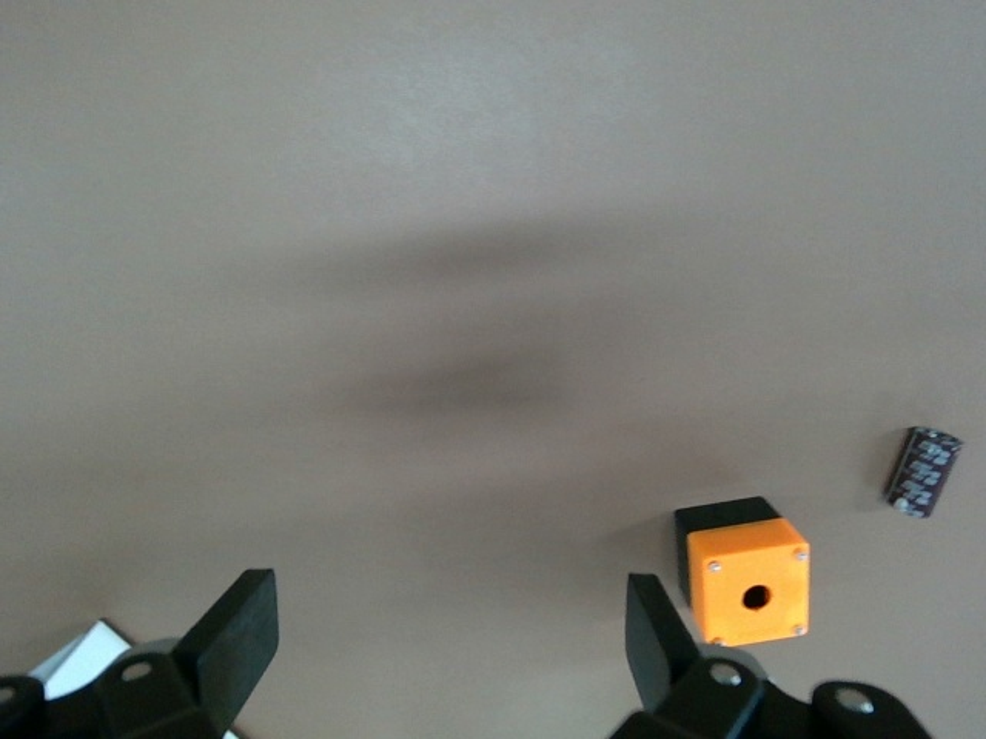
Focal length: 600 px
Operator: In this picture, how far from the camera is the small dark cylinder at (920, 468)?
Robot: 16.8 inches
